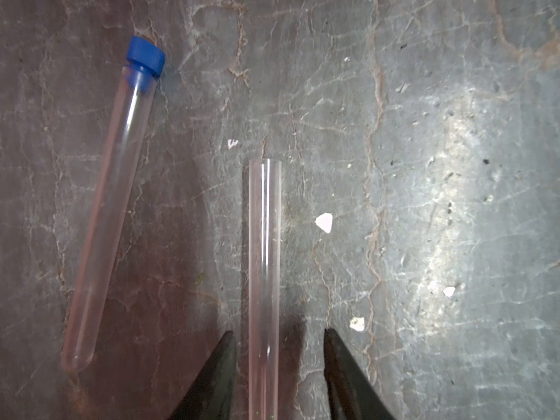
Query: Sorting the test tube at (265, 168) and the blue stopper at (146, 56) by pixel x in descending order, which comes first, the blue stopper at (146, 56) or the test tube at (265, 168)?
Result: The test tube.
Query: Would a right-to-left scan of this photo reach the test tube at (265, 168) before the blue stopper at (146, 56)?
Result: Yes.
